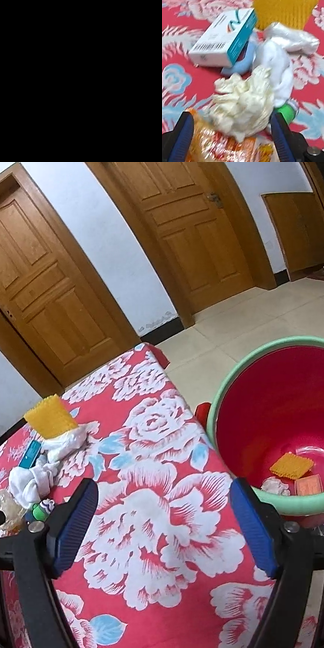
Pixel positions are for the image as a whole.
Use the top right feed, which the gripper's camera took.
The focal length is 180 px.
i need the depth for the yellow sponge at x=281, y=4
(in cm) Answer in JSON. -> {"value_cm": 21.8}
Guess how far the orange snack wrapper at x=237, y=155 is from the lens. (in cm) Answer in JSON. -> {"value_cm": 13.7}
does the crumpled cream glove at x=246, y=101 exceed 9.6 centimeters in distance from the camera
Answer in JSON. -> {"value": true}
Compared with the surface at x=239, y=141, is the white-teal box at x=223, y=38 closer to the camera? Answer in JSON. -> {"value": false}
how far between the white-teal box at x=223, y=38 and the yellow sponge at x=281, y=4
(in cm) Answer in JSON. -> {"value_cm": 9.6}
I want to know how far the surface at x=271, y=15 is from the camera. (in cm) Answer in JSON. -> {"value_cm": 23.2}
